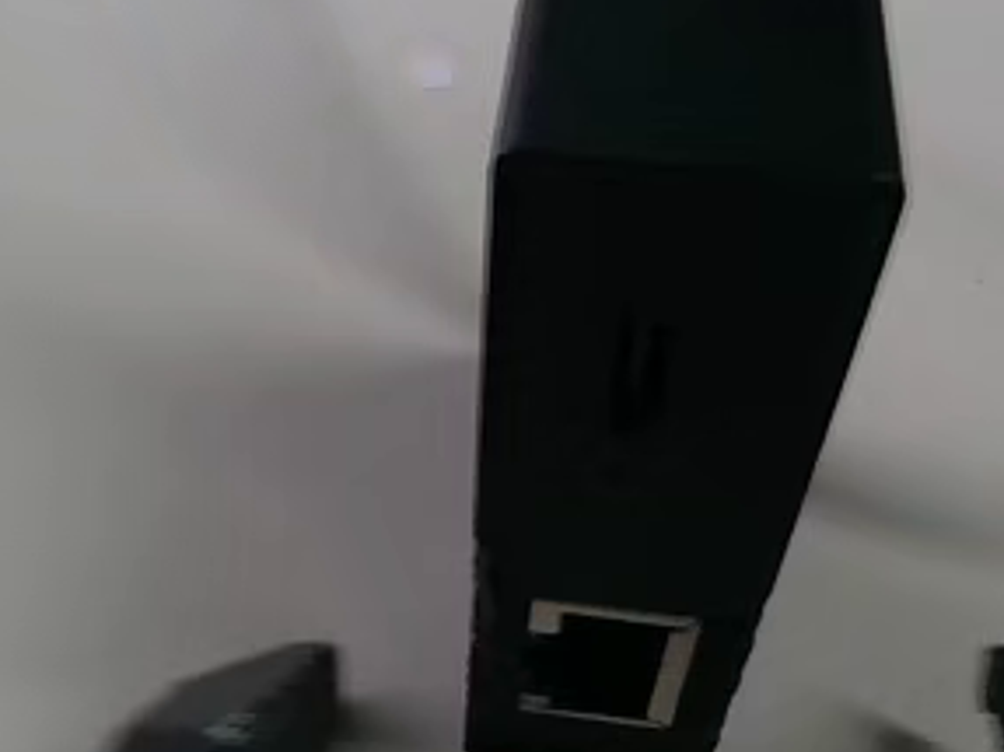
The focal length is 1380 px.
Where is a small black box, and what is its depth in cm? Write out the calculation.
Pixel: (676, 260)
Edge pixels: (489, 232), (874, 281)
Size in pixels = sqrt((874 - 489)^2 + (281 - 232)^2) = 388 px
Physical size: about 1.9 cm
Depth = focal length * physical size / size in pixels = 1380 * 1.9 / 388 = 6.8 cm
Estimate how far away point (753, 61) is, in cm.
6.9
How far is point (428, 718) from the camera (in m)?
0.11
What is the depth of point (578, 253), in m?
0.07
